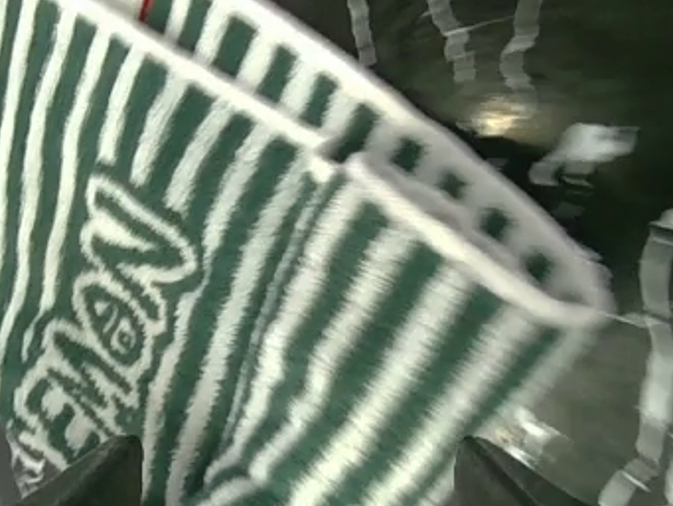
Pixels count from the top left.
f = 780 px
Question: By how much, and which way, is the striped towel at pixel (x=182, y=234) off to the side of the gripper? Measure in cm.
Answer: left 3.7

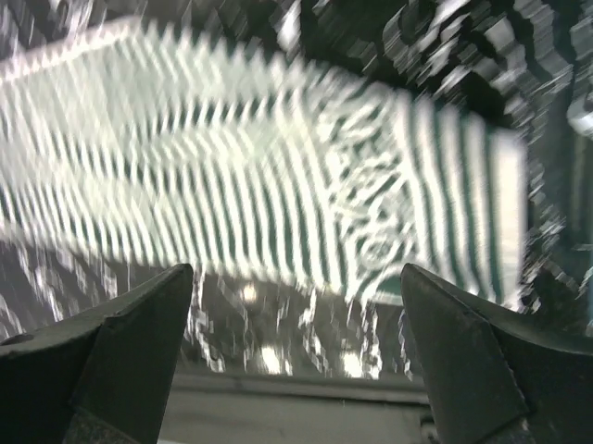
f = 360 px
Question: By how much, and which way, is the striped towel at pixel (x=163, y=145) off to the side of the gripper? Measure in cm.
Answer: left 14.0

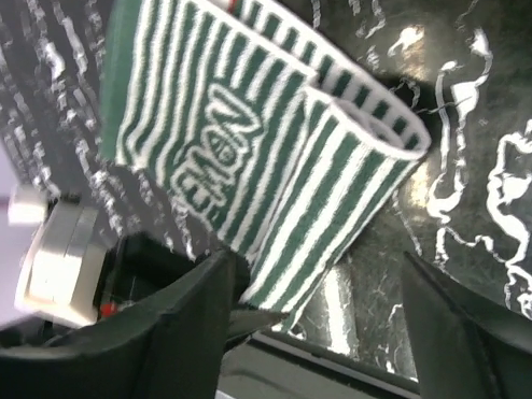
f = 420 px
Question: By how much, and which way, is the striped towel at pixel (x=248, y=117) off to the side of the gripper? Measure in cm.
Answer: left 5.3

